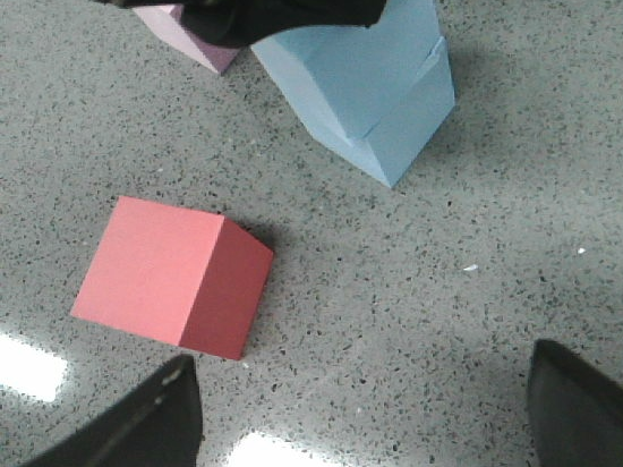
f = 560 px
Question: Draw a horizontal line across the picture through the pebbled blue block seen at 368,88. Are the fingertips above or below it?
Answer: Below.

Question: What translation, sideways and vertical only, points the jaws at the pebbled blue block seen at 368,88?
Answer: Left 0.0 cm, up 4.7 cm.

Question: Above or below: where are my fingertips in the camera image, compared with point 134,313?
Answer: Below.

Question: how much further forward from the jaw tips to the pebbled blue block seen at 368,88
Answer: About 13.8 cm.

